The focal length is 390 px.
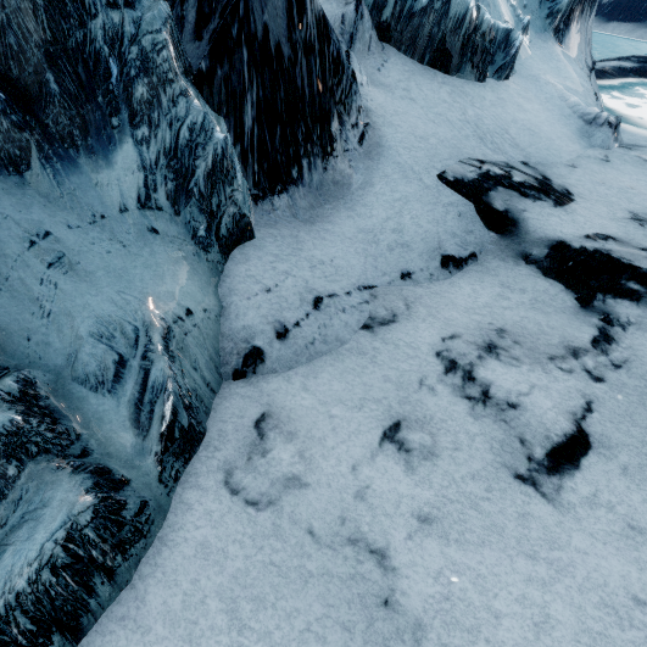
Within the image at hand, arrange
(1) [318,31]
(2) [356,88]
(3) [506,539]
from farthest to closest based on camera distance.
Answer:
(2) [356,88], (1) [318,31], (3) [506,539]

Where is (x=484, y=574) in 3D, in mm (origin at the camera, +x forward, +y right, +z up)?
(3142, 1204, -1898)

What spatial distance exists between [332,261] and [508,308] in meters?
2.39

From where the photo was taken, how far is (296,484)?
344 cm

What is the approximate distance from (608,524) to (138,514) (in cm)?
382

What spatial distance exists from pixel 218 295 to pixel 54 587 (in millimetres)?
2726

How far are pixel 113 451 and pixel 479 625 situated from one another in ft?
9.56

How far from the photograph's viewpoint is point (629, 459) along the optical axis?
3.93 meters

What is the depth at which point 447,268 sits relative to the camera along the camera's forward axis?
18.7ft

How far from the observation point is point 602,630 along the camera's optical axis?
301 centimetres

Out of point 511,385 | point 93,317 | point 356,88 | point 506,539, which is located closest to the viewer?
point 93,317

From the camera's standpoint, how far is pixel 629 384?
176 inches

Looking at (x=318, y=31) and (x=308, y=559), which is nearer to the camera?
(x=308, y=559)

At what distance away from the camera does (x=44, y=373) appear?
2752 mm

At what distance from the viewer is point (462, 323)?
4967mm

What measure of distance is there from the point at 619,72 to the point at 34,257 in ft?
84.6

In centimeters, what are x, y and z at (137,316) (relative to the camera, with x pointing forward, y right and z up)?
(329, -163, 7)

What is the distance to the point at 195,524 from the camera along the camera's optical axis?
3.15 meters

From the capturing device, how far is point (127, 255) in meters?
3.50

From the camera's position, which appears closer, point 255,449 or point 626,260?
point 255,449

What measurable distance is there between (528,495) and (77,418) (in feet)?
12.3

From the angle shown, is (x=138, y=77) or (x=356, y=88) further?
(x=356, y=88)

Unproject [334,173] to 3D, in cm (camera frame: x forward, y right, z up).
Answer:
(609, 15, 238)
